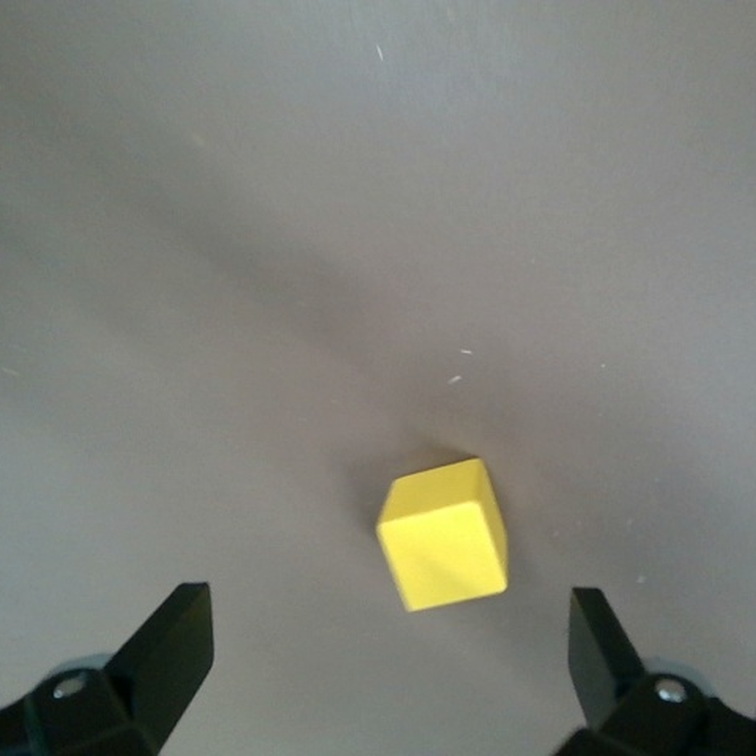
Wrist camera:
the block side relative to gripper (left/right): Right.
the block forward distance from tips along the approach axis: 10.6 cm.
